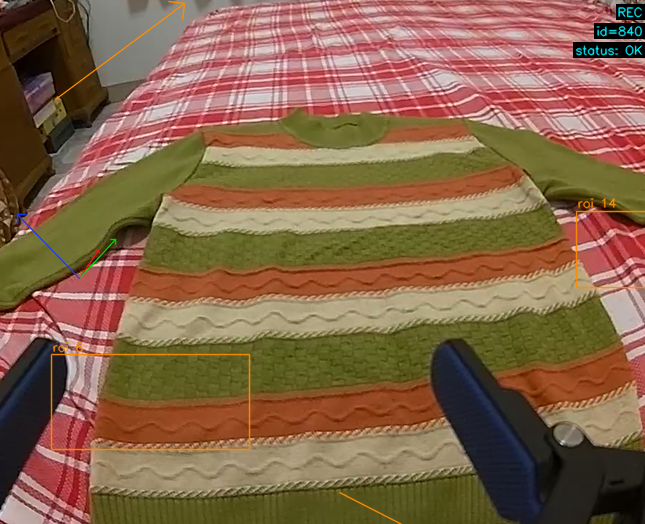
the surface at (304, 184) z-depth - 45.3 cm
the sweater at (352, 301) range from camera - 33.7 cm
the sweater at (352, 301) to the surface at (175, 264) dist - 15.4 cm
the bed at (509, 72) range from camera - 70.0 cm
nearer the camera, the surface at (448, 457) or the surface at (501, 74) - the surface at (448, 457)
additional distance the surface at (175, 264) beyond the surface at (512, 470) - 28.9 cm
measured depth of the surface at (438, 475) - 24.7 cm
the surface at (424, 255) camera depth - 37.1 cm
